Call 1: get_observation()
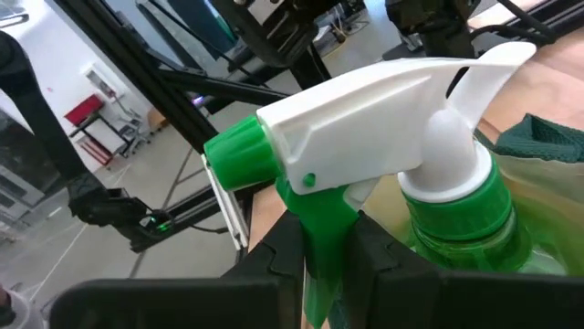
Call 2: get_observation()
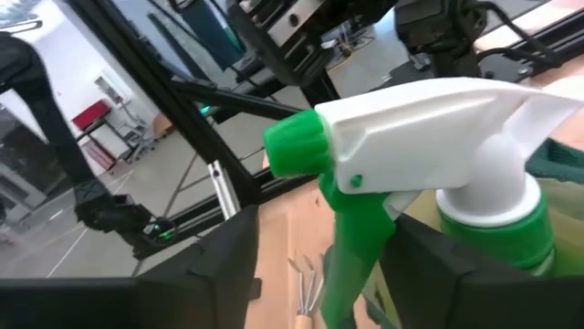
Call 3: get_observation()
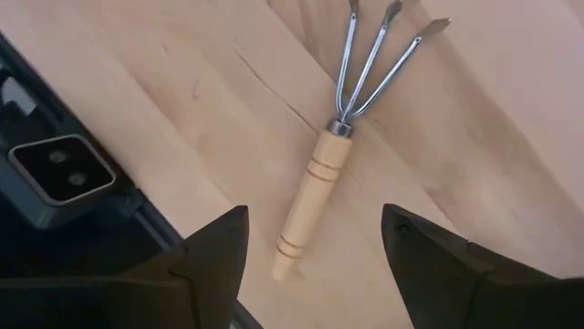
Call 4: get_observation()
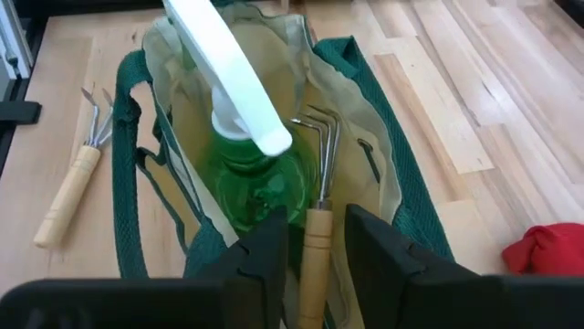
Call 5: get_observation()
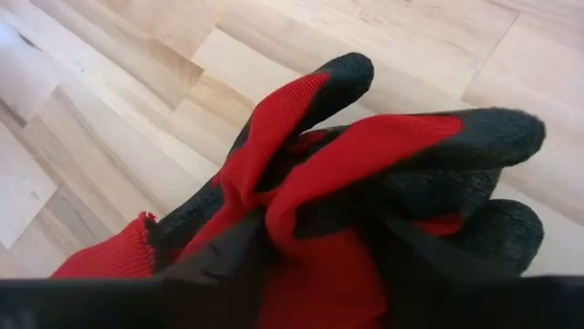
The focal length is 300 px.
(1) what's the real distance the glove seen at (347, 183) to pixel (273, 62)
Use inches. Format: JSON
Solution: {"value_in": 3.7}
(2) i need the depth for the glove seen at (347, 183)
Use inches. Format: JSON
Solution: {"value_in": 2.8}
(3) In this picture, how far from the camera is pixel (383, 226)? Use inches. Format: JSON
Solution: {"value_in": 3.5}
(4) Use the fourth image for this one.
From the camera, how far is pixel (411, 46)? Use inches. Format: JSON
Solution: {"value_in": 15.1}
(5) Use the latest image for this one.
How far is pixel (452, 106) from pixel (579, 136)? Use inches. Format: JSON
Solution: {"value_in": 1.7}
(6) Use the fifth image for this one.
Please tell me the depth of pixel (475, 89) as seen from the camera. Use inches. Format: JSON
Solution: {"value_in": 4.7}
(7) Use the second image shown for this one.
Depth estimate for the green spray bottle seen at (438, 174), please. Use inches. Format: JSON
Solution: {"value_in": 3.1}
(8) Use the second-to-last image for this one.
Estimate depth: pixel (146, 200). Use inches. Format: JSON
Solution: {"value_in": 10.5}
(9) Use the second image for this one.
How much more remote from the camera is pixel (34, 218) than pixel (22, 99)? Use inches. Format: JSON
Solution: {"value_in": 174.0}
